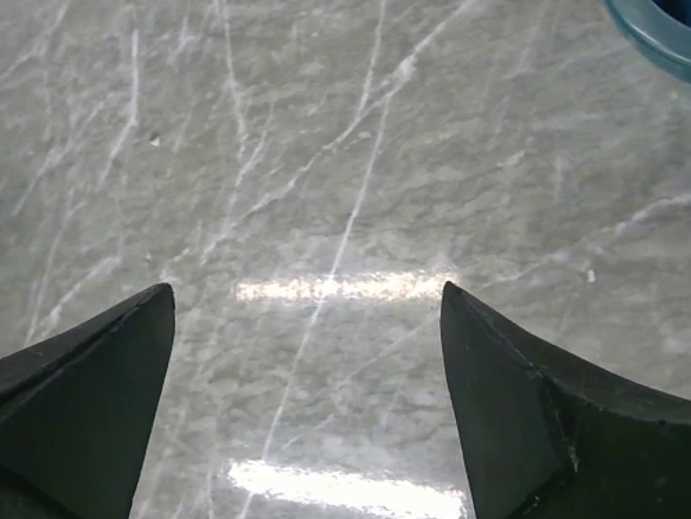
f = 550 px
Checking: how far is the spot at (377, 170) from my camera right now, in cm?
It's about 38 centimeters away.
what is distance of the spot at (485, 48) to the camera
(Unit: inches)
I'd estimate 14 inches.
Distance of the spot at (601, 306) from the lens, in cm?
The camera is 31 centimeters from the spot at (601, 306).
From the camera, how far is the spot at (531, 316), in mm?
325 millimeters or so.
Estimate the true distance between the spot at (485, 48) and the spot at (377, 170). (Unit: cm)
~11 centimeters
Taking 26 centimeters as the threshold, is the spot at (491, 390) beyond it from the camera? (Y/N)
N
